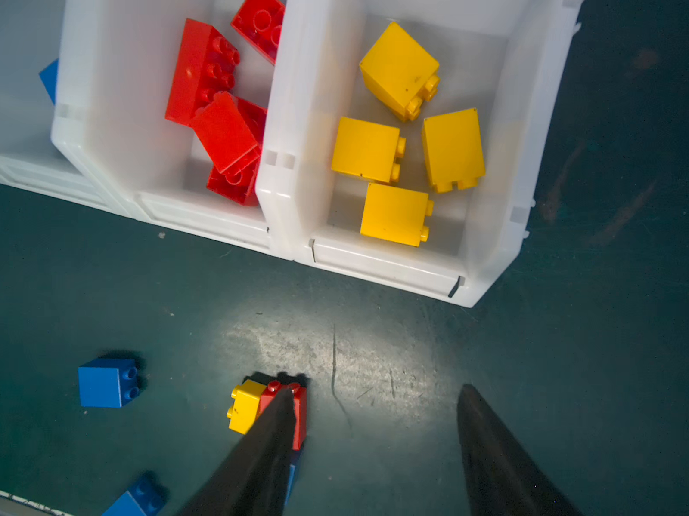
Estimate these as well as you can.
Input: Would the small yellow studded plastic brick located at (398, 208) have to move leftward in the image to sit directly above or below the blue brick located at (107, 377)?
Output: yes
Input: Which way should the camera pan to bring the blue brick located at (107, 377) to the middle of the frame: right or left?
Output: left
